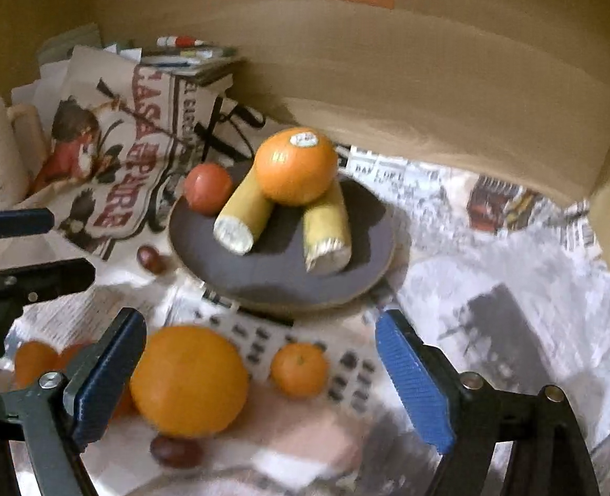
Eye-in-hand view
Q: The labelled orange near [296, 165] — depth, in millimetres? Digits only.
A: 230
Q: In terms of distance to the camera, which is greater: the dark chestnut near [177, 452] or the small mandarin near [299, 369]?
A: small mandarin
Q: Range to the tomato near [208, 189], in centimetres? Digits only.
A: 26.7
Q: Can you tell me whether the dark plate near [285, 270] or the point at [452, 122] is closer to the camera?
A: dark plate near [285, 270]
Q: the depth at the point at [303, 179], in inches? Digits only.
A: 9.2
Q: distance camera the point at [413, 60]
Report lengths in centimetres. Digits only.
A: 30.5
